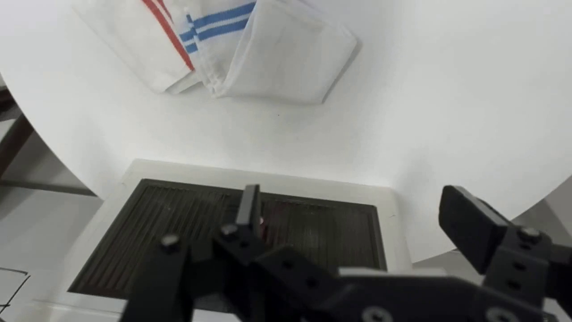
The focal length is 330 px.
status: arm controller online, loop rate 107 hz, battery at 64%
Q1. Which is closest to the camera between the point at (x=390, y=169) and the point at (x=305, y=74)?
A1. point at (x=305, y=74)

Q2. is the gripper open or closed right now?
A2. it's open

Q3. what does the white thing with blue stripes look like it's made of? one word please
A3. fabric

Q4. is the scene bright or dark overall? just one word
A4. bright

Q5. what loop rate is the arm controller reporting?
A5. the arm controller is reporting a loop rate of 107 hz.

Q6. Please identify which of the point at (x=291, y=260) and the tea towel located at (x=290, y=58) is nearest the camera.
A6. point at (x=291, y=260)

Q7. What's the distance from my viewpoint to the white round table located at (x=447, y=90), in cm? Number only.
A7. 42.9

